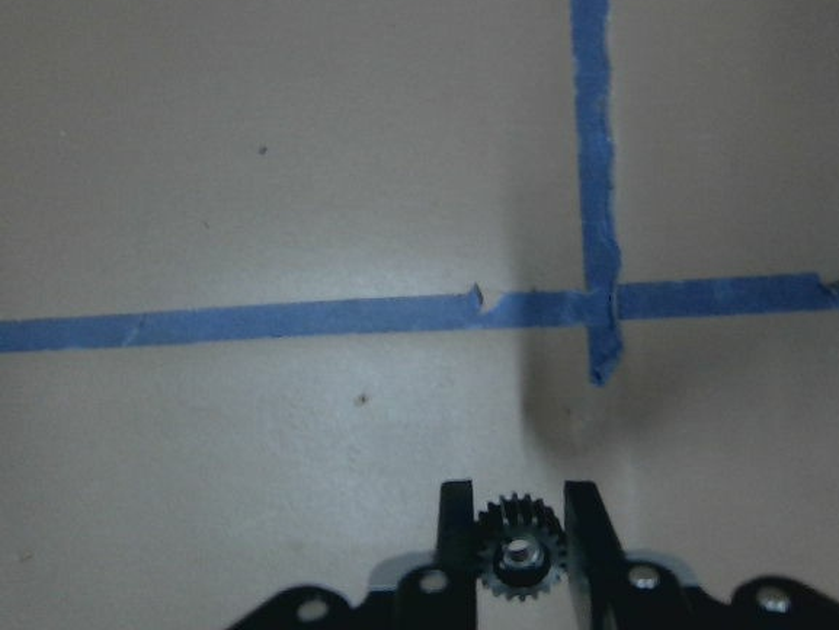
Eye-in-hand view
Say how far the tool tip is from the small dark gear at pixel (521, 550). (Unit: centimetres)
1.0
